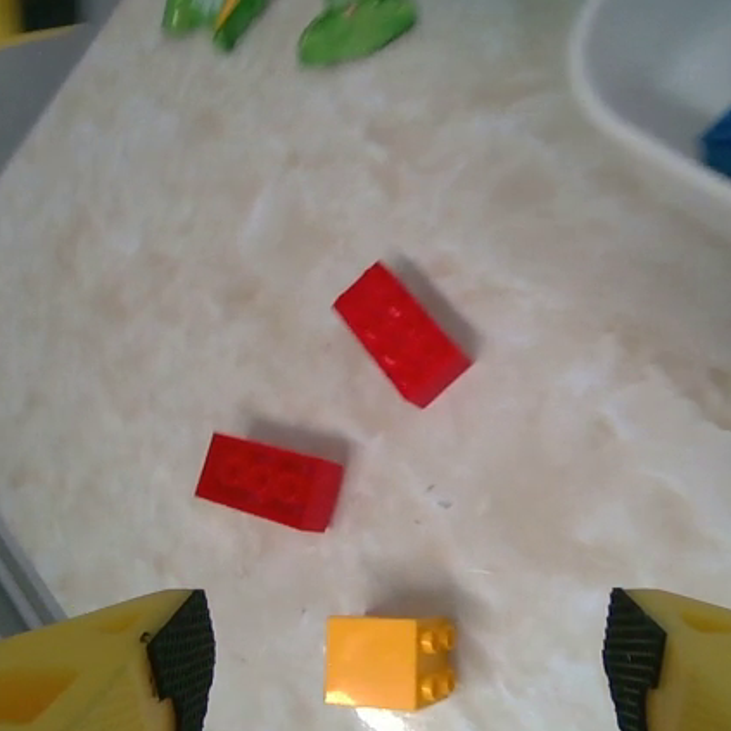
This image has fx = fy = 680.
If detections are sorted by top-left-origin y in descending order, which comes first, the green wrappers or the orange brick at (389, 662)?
The orange brick
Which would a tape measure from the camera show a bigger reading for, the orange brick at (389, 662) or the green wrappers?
The green wrappers
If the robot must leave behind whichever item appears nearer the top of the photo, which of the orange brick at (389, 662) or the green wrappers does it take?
The orange brick
